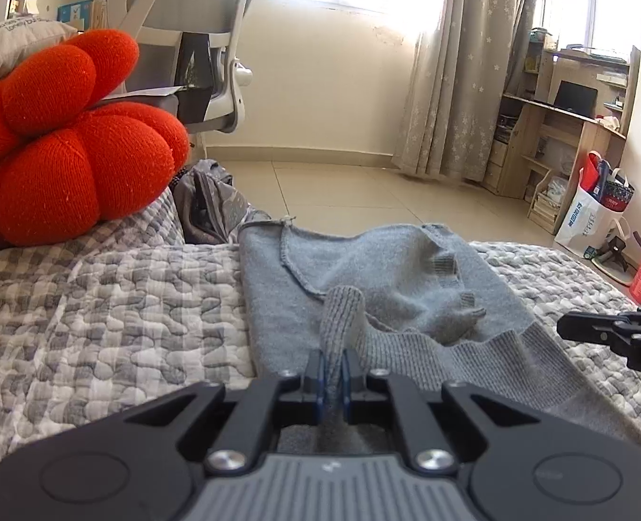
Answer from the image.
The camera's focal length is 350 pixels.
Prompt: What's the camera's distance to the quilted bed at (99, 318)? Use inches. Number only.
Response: 9.0

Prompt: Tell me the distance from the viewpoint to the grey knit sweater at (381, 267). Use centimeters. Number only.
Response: 27.5

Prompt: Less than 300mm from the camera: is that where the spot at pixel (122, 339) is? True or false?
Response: true

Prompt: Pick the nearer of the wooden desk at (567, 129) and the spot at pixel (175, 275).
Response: spot at pixel (175, 275)

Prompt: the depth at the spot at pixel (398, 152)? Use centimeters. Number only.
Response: 216.4

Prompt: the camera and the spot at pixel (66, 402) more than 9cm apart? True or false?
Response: true

